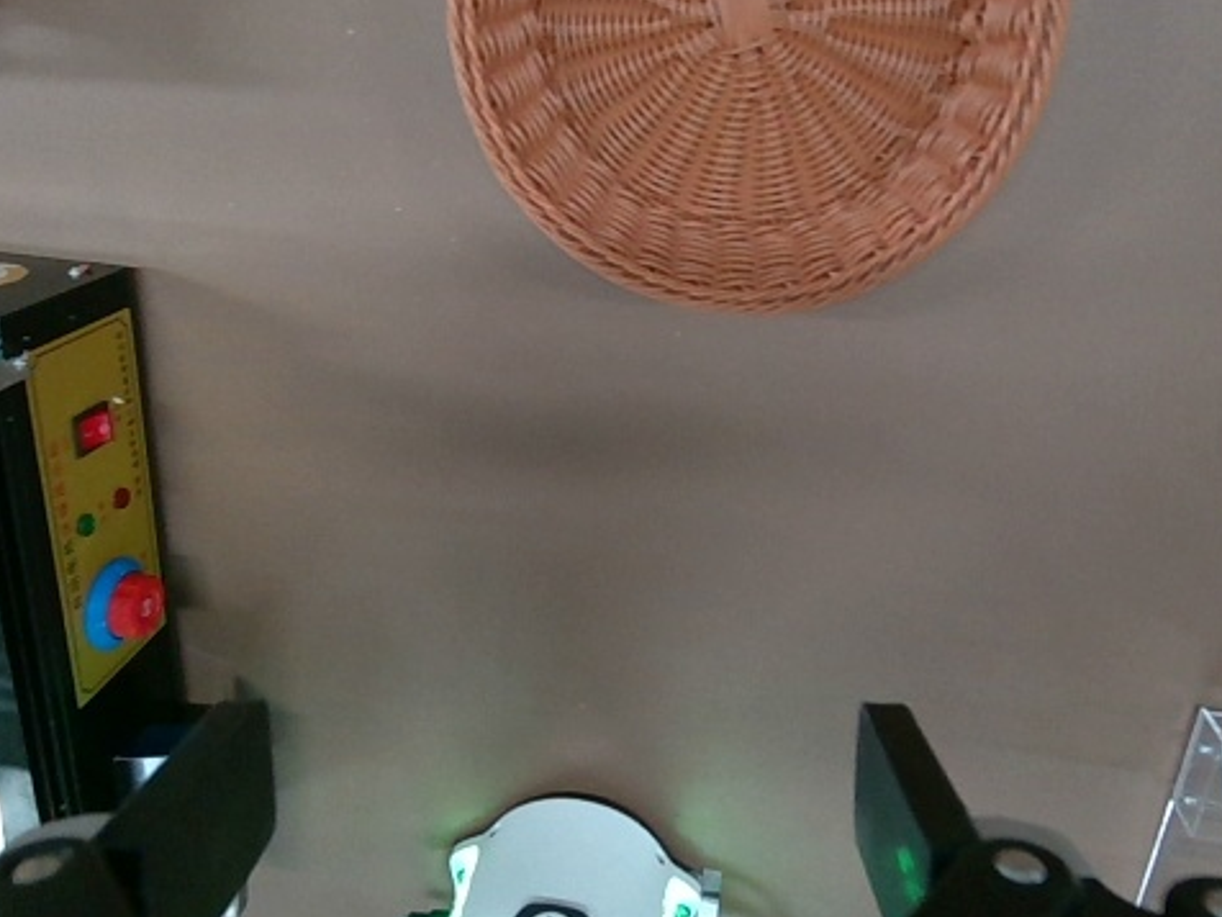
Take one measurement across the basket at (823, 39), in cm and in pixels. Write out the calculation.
Actual size ≈ 29.0 cm
Edges: (453, 39), (1061, 39)
Size in the image = 1061 - 453 = 608 px
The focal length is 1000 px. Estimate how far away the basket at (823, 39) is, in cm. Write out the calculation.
Depth = focal length × actual size / size in the image = 1000 × 29.0 / 608 = 47.7 cm
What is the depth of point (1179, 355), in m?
0.56
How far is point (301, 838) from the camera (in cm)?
77.3
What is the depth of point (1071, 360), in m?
0.57
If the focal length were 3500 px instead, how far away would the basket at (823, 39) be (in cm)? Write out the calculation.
Depth = focal length × actual size / size in the image = 3500 × 29.0 / 608 = 166.9 cm
